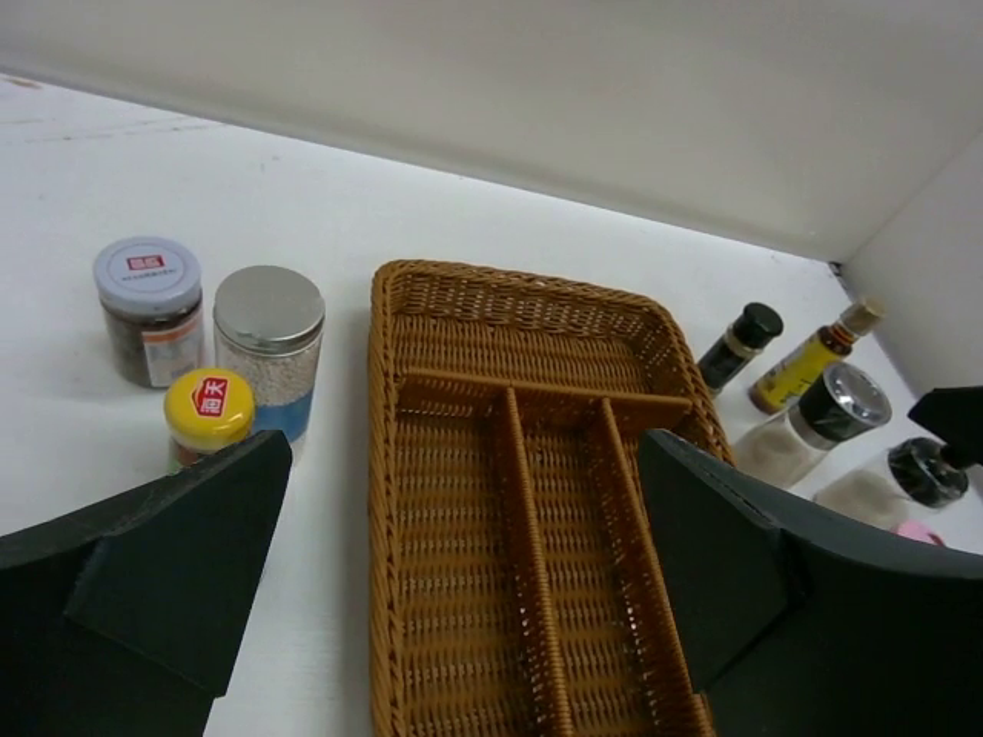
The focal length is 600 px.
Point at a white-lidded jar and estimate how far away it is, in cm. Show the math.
Pixel: (268, 306)
Edges: (215, 350), (317, 365)
Size in the image = sqrt((317 - 215)**2 + (365 - 350)**2) = 103 px
Real size ~ 5.6 cm
Distance from the camera = focal length * real size / size in the image = 600 * 5.6 / 103 = 32.6 cm
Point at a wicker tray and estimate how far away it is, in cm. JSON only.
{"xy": [524, 618], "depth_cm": 39.5}
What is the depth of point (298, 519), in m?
0.409
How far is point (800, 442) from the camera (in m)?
0.508
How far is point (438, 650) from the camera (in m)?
0.376
